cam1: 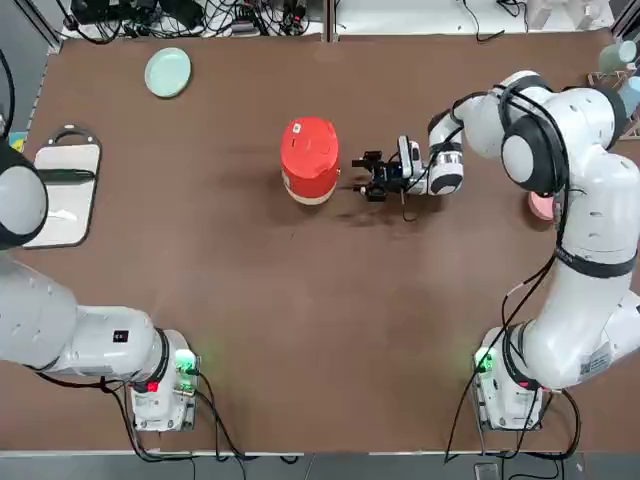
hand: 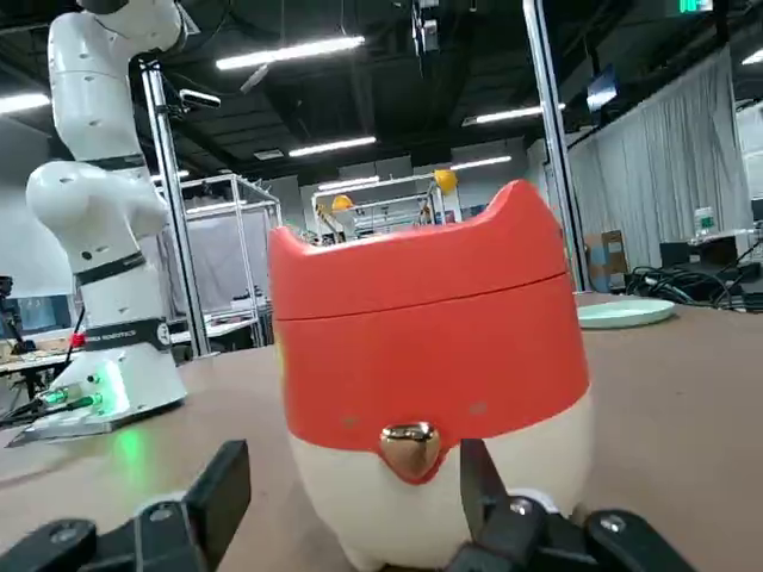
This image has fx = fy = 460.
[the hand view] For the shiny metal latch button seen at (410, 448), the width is 27 mm.
